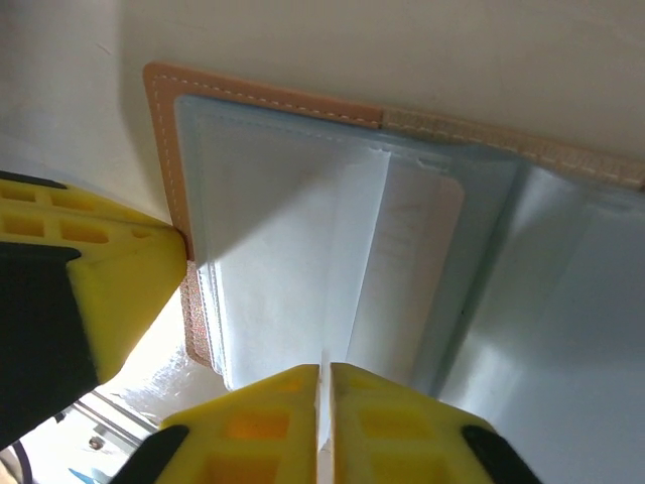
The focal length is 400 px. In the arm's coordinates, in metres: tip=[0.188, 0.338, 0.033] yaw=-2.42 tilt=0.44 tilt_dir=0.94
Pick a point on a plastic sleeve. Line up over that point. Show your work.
Plastic sleeve: at (348, 273)
Where the gripper would land: (345, 348)
Error right in the picture ~ 0.001 m
Error up in the picture ~ 0.025 m
Picture right, in the arm's axes = (cos(yaw), sin(yaw)) = (cos(-2.42), sin(-2.42)) = (-0.751, -0.661)
Picture up, in the arm's axes = (-sin(yaw), cos(yaw)) = (0.661, -0.751)
Move = error right * picture right + error up * picture up = 0.001 * (-0.751, -0.661) + 0.025 * (0.661, -0.751) = (0.016, -0.019) m
New position = tip + move = (0.188, 0.338) + (0.016, -0.019) = (0.204, 0.319) m
Distance to move = sqrt(0.016**2 + (-0.019)**2) = 0.025 m
Already lined up (within 0.02 m)? 0.025 >= 0.02, so no
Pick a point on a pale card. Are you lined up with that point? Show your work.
Pale card: at (418, 253)
Where the gripper would land: (345, 348)
Error right in the picture ~ 0.015 m
Error up in the picture ~ 0.035 m
Picture right, in the arm's axes = (cos(yaw), sin(yaw)) = (cos(-2.42), sin(-2.42)) = (-0.751, -0.661)
Picture up, in the arm's axes = (-sin(yaw), cos(yaw)) = (0.661, -0.751)
Move = error right * picture right + error up * picture up = 0.015 * (-0.751, -0.661) + 0.035 * (0.661, -0.751) = (0.012, -0.036) m
New position = tip + move = (0.188, 0.338) + (0.012, -0.036) = (0.200, 0.302) m
Distance to move = sqrt(0.012**2 + (-0.036)**2) = 0.038 m
Lined up (within 0.02 m)? 0.038 >= 0.02, so no
